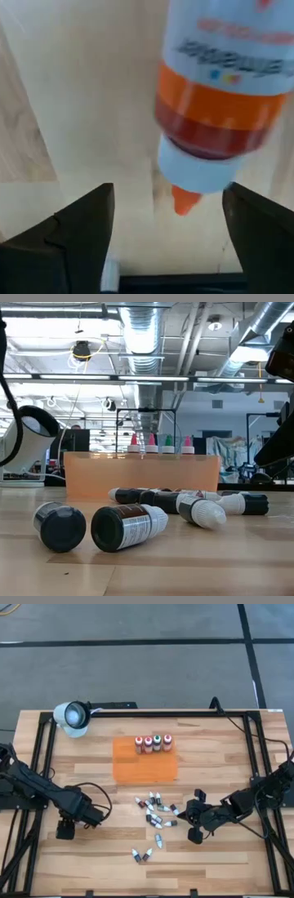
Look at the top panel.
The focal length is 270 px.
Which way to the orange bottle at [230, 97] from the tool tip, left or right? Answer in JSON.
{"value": "right"}

